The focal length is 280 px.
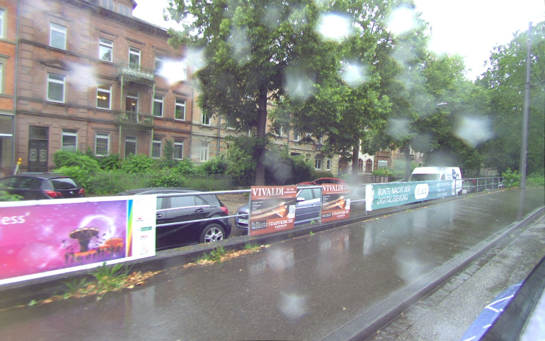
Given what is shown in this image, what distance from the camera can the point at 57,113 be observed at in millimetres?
20078

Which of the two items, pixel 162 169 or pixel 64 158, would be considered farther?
pixel 162 169

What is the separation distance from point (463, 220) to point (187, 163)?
23423 millimetres

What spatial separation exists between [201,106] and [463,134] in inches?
1064

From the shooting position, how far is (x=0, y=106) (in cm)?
1819

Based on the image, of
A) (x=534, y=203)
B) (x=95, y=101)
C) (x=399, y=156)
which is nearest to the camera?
(x=534, y=203)

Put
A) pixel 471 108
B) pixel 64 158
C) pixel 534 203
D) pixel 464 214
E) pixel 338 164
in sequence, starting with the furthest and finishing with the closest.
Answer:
pixel 338 164, pixel 471 108, pixel 64 158, pixel 534 203, pixel 464 214

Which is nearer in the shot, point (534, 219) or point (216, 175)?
point (534, 219)

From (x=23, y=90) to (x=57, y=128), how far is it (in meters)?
2.91

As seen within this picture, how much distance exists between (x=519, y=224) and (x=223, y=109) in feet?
45.1

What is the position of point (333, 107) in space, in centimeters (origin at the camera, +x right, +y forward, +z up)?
(254, 1111, 226)

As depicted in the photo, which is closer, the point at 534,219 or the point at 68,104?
the point at 534,219

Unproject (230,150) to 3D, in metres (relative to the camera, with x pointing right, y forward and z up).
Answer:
(-3.23, 23.78, 1.34)

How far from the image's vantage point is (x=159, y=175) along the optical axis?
60.0 feet

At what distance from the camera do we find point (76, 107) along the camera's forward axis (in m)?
20.8

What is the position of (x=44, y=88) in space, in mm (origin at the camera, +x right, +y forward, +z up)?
(-15573, 19516, 5220)

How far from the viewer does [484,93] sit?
27.6 metres

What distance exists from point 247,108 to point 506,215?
486 inches

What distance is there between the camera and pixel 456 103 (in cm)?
2656

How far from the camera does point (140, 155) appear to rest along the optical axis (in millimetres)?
22059

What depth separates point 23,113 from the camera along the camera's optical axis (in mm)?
18755

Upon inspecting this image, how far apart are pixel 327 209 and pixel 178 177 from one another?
1479cm

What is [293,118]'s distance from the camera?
74.6 feet
